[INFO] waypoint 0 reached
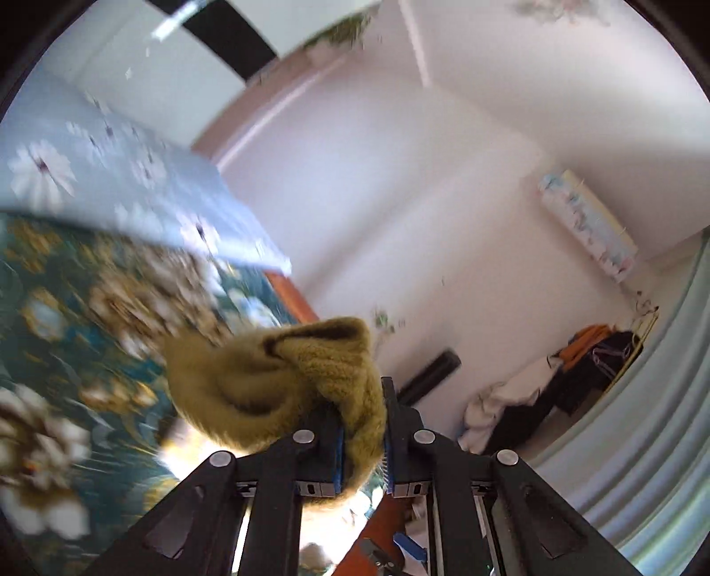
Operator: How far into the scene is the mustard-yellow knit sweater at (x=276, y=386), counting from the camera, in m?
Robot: Approx. 0.1 m
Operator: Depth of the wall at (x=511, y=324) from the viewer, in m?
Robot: Approx. 1.6 m
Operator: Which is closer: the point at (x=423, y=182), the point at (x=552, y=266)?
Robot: The point at (x=552, y=266)
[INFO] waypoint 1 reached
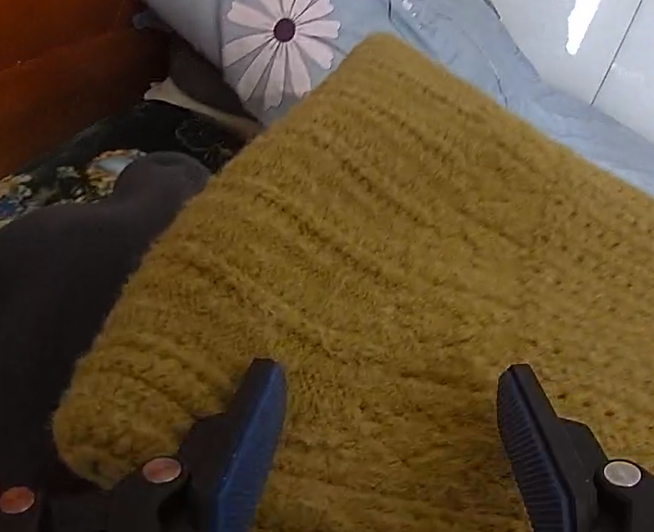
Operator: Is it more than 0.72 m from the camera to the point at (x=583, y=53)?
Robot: Yes
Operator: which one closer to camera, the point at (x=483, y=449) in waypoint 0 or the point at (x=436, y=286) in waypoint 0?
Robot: The point at (x=483, y=449) in waypoint 0
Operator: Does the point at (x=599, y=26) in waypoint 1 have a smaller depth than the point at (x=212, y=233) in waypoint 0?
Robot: No
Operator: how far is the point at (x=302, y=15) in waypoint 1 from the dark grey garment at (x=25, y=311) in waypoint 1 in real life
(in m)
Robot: Approx. 0.5 m
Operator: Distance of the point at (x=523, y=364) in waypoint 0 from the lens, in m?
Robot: Approx. 1.5 m
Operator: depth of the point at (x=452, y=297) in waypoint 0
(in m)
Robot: Approx. 1.7 m
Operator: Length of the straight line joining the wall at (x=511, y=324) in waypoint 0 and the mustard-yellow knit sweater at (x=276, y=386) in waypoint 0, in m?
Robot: Approx. 1.8 m
